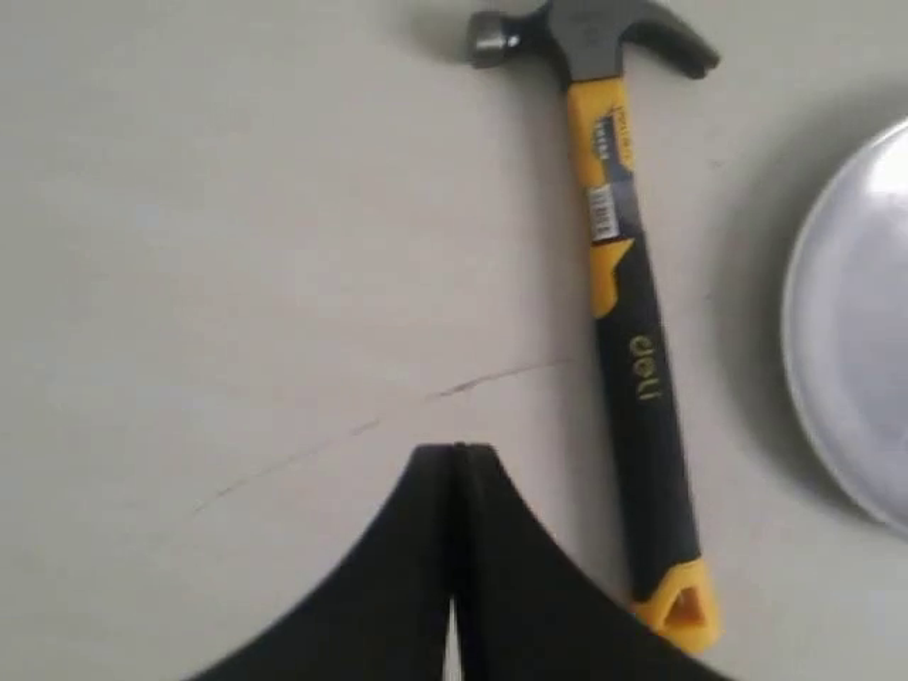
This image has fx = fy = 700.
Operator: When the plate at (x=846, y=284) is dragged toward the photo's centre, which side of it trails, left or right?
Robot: Right.
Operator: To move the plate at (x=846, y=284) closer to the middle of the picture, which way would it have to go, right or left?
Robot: Left.
